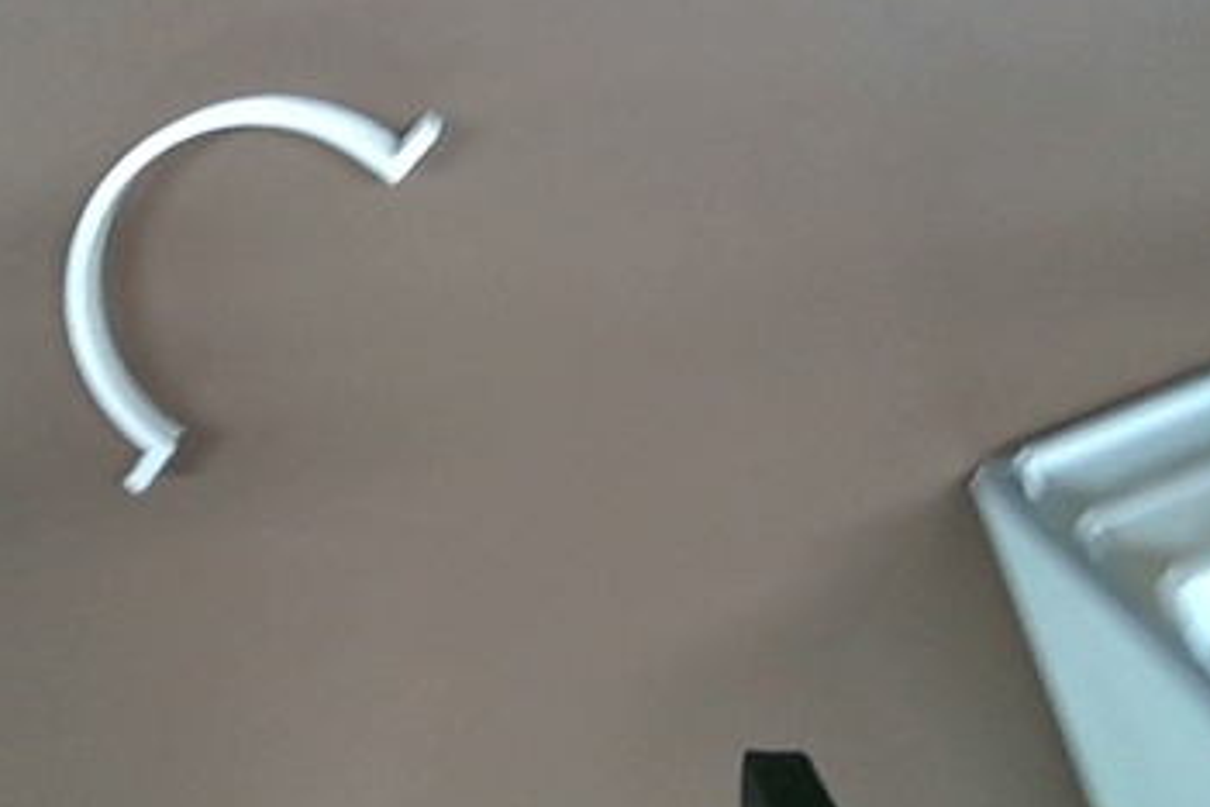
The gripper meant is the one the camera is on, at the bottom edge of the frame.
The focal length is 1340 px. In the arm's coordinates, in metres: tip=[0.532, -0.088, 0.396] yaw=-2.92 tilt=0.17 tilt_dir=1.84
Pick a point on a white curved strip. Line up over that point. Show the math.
White curved strip: at (87, 287)
Going straight down, the gripper lands at: (403, 180)
Error right in the image ~ -0.130 m
Error up in the image ~ -0.039 m
Image right, in the arm's axes = (cos(yaw), sin(yaw)) = (cos(-2.92), sin(-2.92)) = (-0.976, -0.220)
Image up, in the arm's axes = (-sin(yaw), cos(yaw)) = (0.220, -0.976)
Move = error right * image right + error up * image up = -0.130 * (-0.976, -0.220) + (-0.039) * (0.220, -0.976) = (0.118, 0.067) m
Goal = tip + move = (0.532, -0.088) + (0.118, 0.067) = (0.650, -0.021) m
Length of the move = sqrt(0.118**2 + 0.067**2) = 0.136 m
Already lined up (within 0.02 m)? 0.136 >= 0.02, so no
